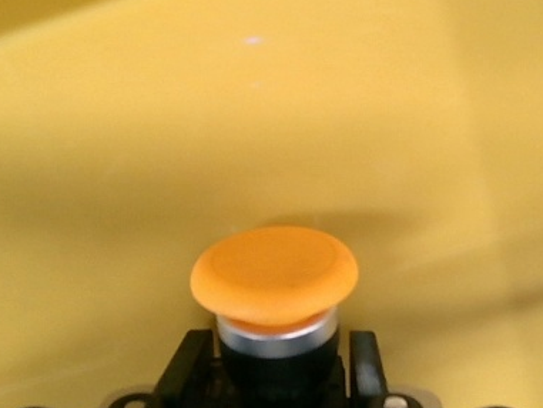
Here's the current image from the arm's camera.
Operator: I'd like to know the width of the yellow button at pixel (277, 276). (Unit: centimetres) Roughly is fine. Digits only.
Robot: 4
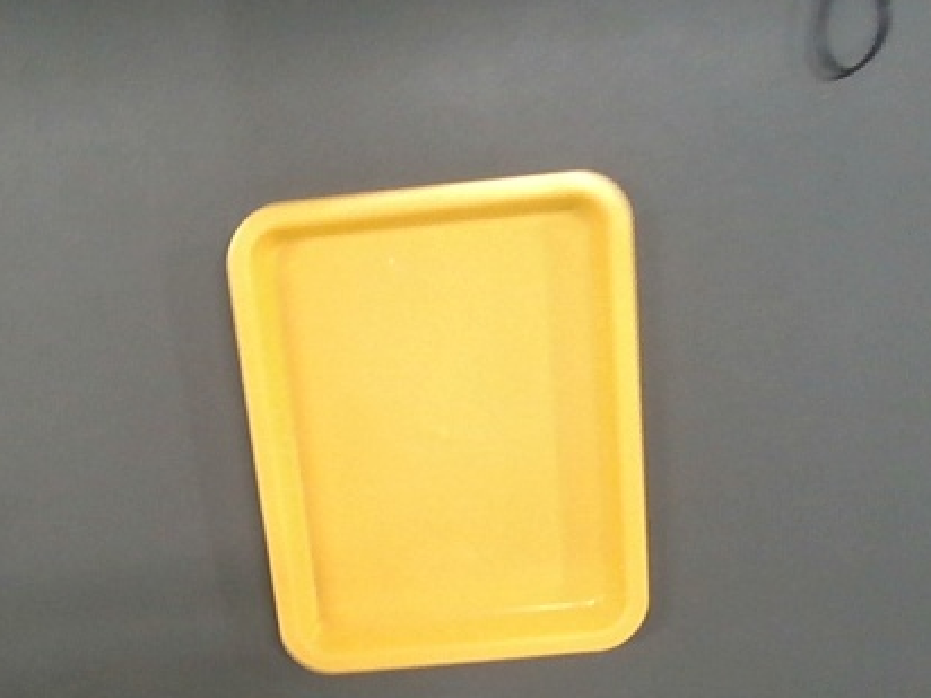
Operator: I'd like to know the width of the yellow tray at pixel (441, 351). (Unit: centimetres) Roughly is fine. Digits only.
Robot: 26
